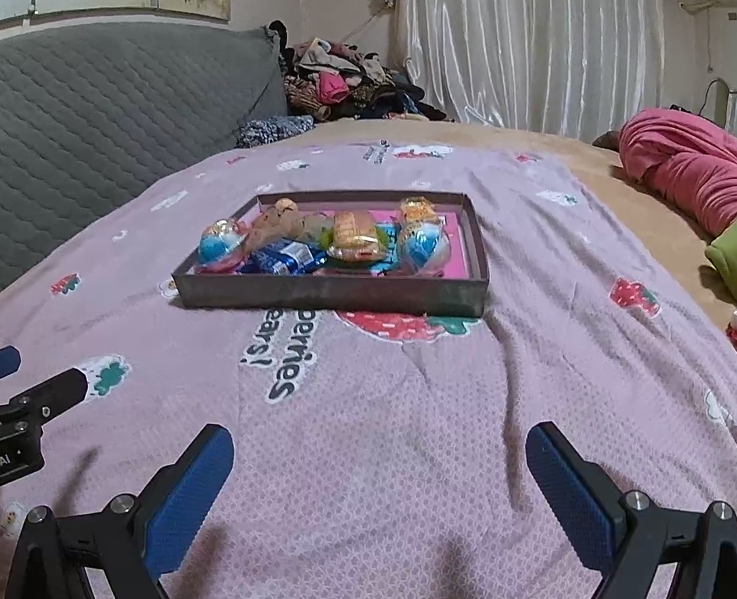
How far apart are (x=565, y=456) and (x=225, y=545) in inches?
5.98

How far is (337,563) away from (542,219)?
0.479m

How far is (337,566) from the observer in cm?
12.2

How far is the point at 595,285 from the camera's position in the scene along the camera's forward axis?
0.305 m

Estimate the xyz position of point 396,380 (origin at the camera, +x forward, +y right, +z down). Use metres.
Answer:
(0.224, 0.018, 0.052)

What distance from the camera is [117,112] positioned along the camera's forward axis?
66.7 centimetres

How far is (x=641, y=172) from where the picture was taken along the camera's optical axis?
65.2 centimetres

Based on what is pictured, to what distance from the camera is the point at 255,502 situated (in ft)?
0.501

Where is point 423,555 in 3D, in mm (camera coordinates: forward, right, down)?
(127, 23, 113)

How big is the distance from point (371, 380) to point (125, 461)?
175 mm

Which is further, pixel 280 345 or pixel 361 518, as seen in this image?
pixel 280 345

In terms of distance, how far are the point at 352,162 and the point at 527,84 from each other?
221.5 cm

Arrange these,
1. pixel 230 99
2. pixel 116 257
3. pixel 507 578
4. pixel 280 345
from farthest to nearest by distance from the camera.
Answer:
1. pixel 230 99
2. pixel 116 257
3. pixel 280 345
4. pixel 507 578

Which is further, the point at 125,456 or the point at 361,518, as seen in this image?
the point at 125,456

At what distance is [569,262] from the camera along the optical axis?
0.349m

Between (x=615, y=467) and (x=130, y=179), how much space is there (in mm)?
1061

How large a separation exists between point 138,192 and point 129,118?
0.219 m

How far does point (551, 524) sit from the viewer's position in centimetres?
13.0

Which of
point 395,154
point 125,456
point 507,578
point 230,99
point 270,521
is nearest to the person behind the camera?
point 507,578

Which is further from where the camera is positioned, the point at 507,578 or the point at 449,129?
the point at 449,129

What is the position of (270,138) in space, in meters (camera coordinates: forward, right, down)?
(1.215, -0.375, -0.612)

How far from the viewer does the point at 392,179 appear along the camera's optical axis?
23.13 inches

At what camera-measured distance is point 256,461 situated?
17.5 centimetres
